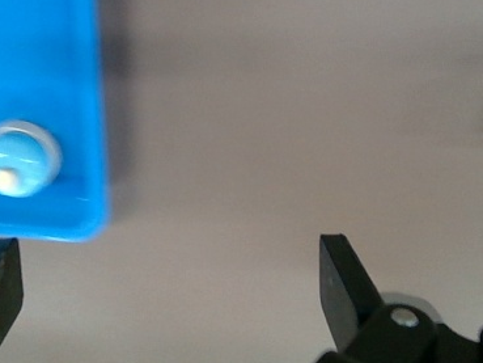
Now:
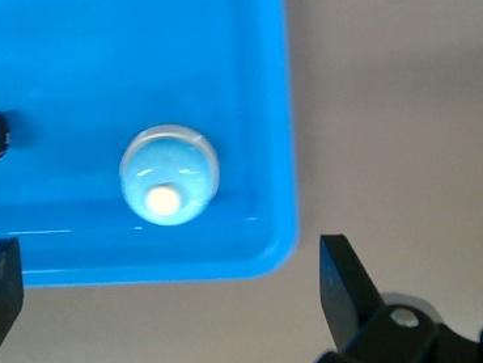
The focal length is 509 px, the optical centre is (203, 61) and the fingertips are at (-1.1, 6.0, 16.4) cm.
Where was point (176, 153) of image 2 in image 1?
[20, 146]
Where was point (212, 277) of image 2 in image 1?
[42, 237]
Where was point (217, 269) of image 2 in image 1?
[47, 232]
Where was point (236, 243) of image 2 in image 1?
[64, 215]
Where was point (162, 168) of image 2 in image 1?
[9, 156]
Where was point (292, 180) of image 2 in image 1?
[106, 175]
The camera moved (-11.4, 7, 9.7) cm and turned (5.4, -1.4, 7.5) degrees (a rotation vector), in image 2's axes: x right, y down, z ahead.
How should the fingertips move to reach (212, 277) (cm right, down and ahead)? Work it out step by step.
In image 1: (42, 237)
Lens distortion: small
With the camera's turn undone = (42, 237) rotated by (-5.4, 1.4, -7.5) degrees = (78, 311)
Disparity in x = 78 − 212 = -134 px
Pixels from centre = 78 − 203 = -125 px
Depth = (focal length × move right − pixels from centre × move ahead) / disparity = (509 × (-11.4) − (-125) × 9.7) / (-134) = (-5802.6 − (-1212.5)) / (-134) = -4590.1 / (-134) = 34.3 cm
Right of the camera = (x − centre x) × depth / focal length = (212 − 203) × 34.3 / 509 = 0.6 cm
Down from the camera = (y − centre y) × depth / focal length = (277 − 61) × 34.3 / 509 = 14.6 cm
Offset = (right, down, depth) − fingertips = (0.6, 14.6, 34.3) − (-1.1, 6.0, 16.4) = (1.7, 8.6, 17.9) cm
Would the fingertips close on that exact spot? no
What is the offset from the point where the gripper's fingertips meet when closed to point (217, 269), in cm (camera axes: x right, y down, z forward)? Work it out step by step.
In image 1: (47, 232)
Lens distortion: small
With the camera's turn undone = (47, 232) rotated by (-5.4, 1.4, -7.5) degrees = (82, 305)
Disparity in x = 82 − 217 = -135 px
Pixels from centre = 82 − 203 = -121 px
Depth = (focal length × move right − pixels from centre × move ahead) / disparity = (509 × (-11.4) − (-121) × 9.7) / (-135) = (-5802.6 − (-1173.7)) / (-135) = -4628.9 / (-135) = 34.3 cm
Right of the camera = (x − centre x) × depth / focal length = (217 − 203) × 34.3 / 509 = 0.9 cm
Down from the camera = (y − centre y) × depth / focal length = (269 − 61) × 34.3 / 509 = 14.0 cm
Offset = (right, down, depth) − fingertips = (0.9, 14.0, 34.3) − (-1.1, 6.0, 16.4) = (2.0, 8.0, 17.9) cm
Would the fingertips close on that exact spot? no
